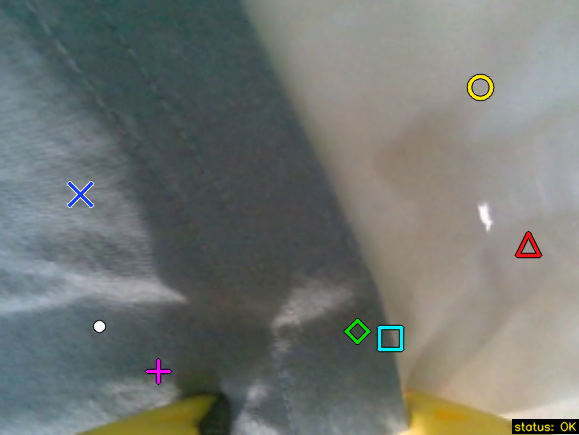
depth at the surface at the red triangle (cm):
7.2
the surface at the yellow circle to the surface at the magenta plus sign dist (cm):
7.1
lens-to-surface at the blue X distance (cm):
6.7
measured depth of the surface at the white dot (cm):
7.8
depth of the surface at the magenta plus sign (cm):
8.1
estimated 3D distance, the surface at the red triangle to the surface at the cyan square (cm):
2.8
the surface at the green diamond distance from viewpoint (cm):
7.7
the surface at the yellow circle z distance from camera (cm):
6.1
